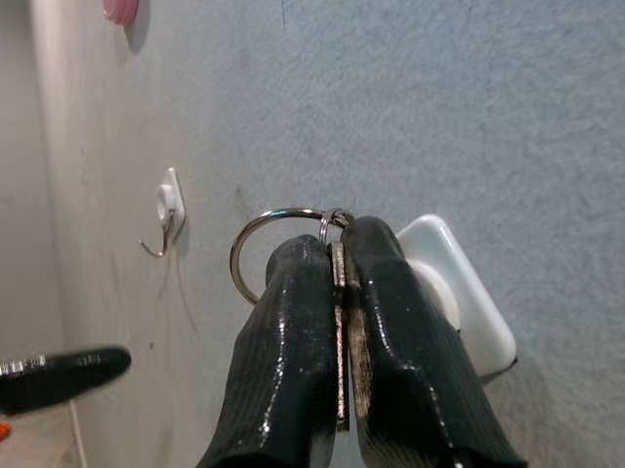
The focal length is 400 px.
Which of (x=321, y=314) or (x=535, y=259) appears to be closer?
(x=321, y=314)

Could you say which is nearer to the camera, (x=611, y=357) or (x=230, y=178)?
(x=611, y=357)

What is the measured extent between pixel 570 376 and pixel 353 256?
0.169 ft

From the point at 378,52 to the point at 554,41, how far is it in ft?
0.159

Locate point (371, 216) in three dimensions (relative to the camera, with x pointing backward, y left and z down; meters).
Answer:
(-0.113, -0.017, -0.003)

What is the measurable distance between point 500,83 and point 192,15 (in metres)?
0.192

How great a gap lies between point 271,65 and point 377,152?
71 millimetres

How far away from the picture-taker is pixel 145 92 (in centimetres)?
31.2

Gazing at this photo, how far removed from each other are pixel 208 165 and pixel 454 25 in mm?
157

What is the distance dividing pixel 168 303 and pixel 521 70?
0.954ft

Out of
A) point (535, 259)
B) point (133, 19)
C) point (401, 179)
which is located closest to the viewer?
point (535, 259)

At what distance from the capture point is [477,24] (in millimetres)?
92

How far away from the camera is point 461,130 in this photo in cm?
9.6

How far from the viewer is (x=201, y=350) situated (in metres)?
0.253

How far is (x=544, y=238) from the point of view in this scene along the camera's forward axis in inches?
3.26

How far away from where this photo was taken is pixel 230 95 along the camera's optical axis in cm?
19.2

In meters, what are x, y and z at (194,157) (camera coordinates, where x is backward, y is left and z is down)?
(-0.238, 0.072, -0.042)

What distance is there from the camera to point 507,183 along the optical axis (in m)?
0.088

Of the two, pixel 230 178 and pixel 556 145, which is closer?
pixel 556 145

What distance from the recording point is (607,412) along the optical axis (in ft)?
0.253

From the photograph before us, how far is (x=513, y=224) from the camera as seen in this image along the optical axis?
0.088 metres

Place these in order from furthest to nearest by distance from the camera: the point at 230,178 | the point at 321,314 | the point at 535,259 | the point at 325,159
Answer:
the point at 230,178
the point at 325,159
the point at 535,259
the point at 321,314

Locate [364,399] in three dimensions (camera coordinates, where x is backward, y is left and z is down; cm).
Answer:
(-6.5, -0.8, 2.8)
